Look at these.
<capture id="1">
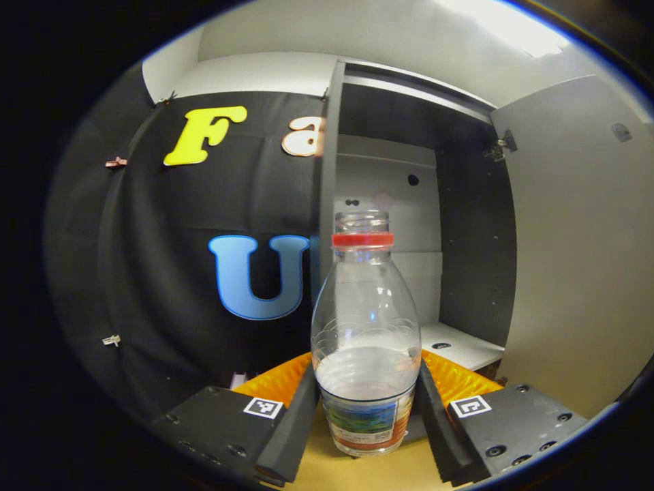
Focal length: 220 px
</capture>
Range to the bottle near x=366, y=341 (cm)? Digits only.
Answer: 8.9
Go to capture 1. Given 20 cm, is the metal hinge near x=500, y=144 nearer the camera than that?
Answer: Nope
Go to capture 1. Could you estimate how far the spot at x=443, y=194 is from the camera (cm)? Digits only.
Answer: 54.2
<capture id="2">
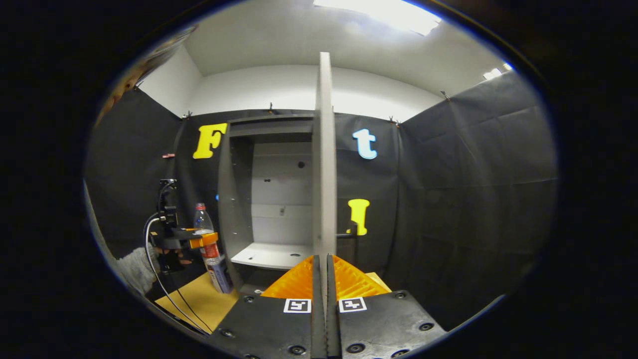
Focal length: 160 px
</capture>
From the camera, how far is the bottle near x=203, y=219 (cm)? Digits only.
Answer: 52.9
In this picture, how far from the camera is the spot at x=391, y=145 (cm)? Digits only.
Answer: 116.7
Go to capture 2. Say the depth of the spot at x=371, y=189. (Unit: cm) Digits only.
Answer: 109.5
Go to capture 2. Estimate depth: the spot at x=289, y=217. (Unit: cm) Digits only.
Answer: 75.6
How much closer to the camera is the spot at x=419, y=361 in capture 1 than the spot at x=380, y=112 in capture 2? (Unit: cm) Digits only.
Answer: 112.5
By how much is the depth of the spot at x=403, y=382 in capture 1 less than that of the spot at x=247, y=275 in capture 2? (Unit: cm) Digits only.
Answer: 51.8
